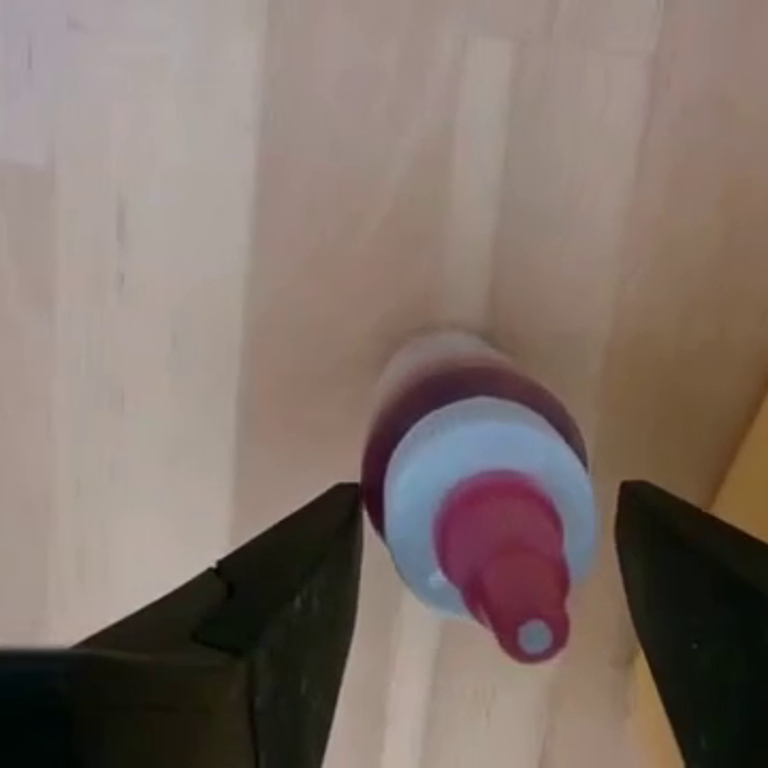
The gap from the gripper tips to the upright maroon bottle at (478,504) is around 3.4 centimetres.
